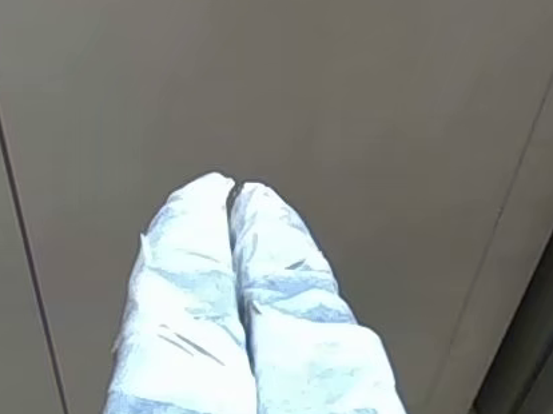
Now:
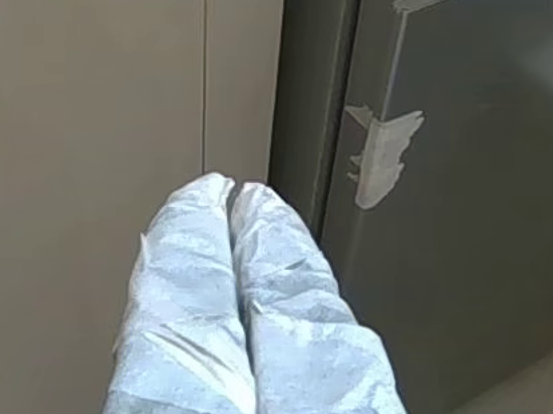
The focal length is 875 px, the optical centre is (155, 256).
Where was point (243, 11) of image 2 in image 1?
out of view
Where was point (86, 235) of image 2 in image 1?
[415, 134]
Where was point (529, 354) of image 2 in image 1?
out of view
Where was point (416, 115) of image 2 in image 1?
out of view
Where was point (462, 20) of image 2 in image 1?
out of view
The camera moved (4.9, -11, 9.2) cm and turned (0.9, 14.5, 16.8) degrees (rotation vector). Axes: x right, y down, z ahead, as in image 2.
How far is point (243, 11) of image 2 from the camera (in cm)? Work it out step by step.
In image 1: out of view, so can't triangulate
Depth by eye ≈ 61.5 cm
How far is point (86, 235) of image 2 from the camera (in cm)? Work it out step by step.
In image 1: (415, 134)
Lens distortion: small
Without the rotation = (415, 134) rotated by (-0.9, -14.5, -16.8) degrees = (147, 116)
Shift in y = 116 − 235 = -119 px
Pixels from centre = 116 − 256 = -140 px
Depth = (focal length × move down − pixels from centre × move ahead) ÷ shift = (875 × (-11) − (-140) × 9.2) ÷ (-119) = (-9625 − (-1288)) ÷ (-119) = -8337 ÷ (-119) = 70.1 cm
